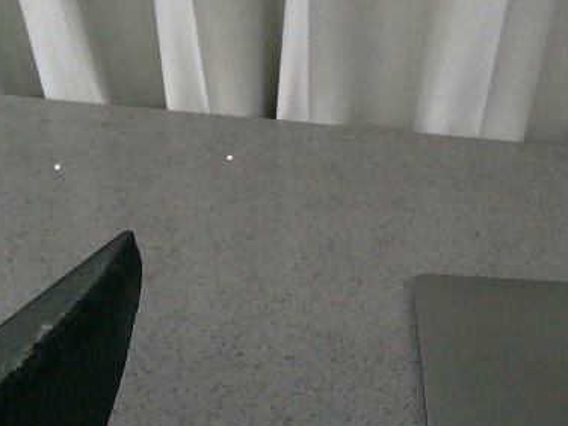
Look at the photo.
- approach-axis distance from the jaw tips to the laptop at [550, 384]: 18.3 centimetres
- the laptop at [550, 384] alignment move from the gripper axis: Right: 13.8 centimetres, down: 27.7 centimetres
